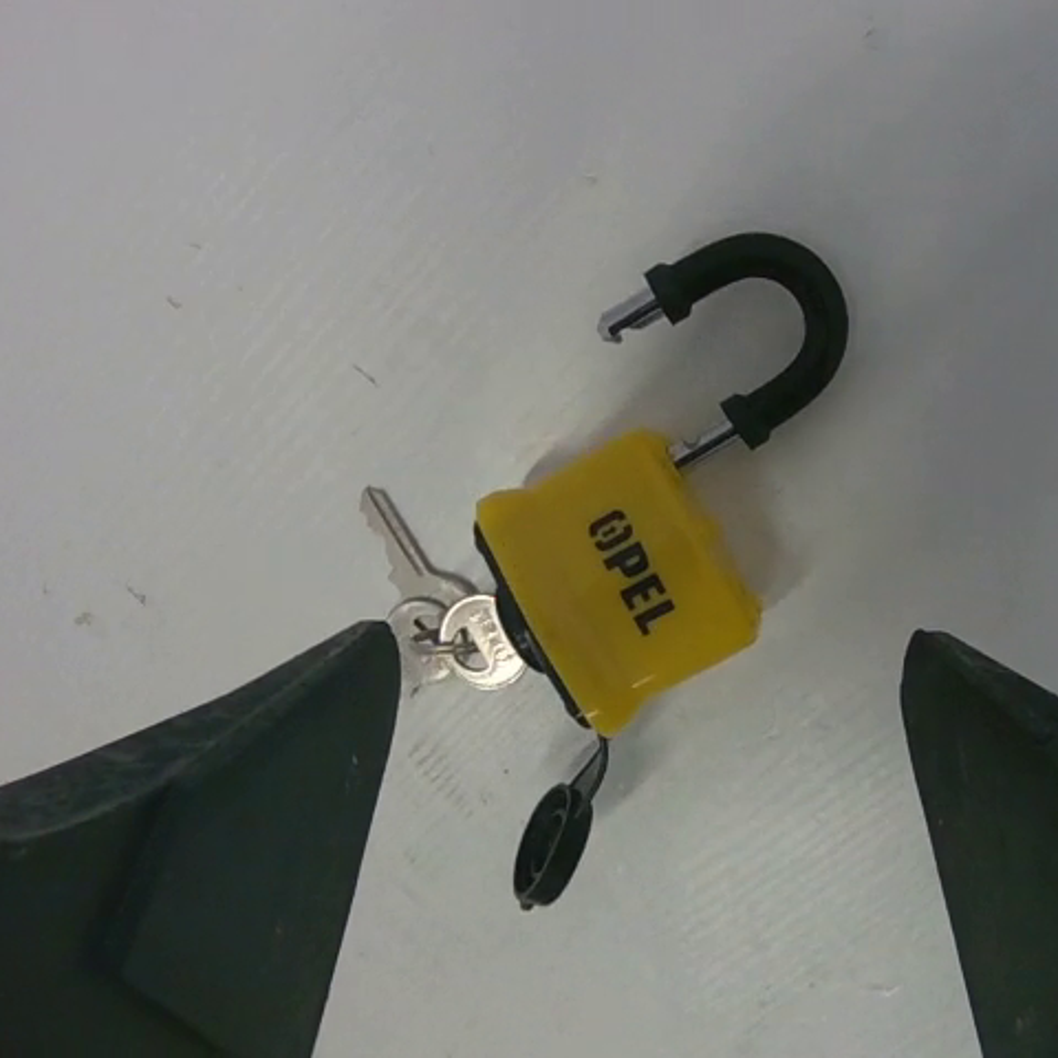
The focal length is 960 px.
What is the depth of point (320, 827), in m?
0.12
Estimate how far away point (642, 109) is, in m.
0.18
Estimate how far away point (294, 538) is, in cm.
21.2
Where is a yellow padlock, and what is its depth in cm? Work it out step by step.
Location: (618, 589)
Endpoints: (529, 488), (755, 637)
Apparent size = sqrt((755 - 529)^2 + (637 - 488)^2) = 271 px
Actual size ≈ 4.9 cm
Depth = focal length * actual size / apparent size = 960 * 4.9 / 271 = 17.4 cm
